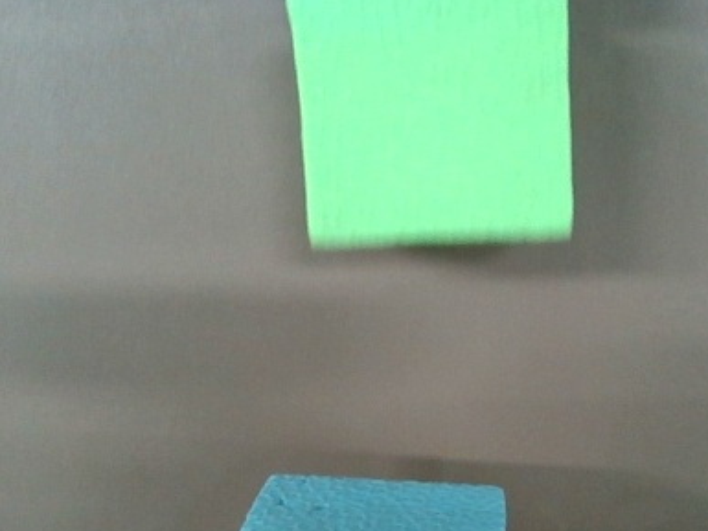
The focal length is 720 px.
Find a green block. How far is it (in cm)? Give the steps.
Position in the image: (433, 41)
Edges: (301, 94), (567, 84)
Apparent size = sqrt((567 - 301)**2 + (94 - 84)**2) = 266 px
Physical size ~ 5.4 cm
Depth = focal length * physical size / apparent size = 720 * 5.4 / 266 = 14.6 cm
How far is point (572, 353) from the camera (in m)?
0.216
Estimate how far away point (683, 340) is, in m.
0.214
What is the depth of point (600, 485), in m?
0.226
